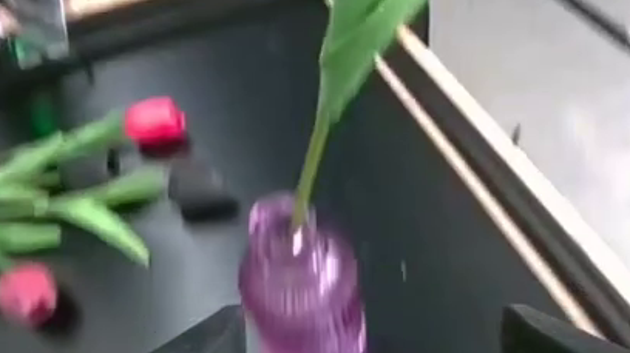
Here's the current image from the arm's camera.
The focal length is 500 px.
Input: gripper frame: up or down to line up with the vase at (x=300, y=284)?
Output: down
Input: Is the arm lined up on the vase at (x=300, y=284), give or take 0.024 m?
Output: nope
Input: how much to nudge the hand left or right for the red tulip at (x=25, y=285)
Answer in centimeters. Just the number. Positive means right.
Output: -21.9
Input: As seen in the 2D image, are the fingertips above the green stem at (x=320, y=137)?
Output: nope
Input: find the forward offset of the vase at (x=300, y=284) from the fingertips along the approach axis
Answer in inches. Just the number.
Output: 4.7
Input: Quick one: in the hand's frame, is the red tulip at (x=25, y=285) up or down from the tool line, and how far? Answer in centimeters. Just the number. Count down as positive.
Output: 8.8
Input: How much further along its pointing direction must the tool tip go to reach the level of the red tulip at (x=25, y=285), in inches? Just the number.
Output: 8.0
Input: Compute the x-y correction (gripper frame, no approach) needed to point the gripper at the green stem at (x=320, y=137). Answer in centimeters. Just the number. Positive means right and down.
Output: [-1.7, -2.9]
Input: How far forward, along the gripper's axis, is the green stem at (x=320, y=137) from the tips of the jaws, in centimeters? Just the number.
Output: 7.2
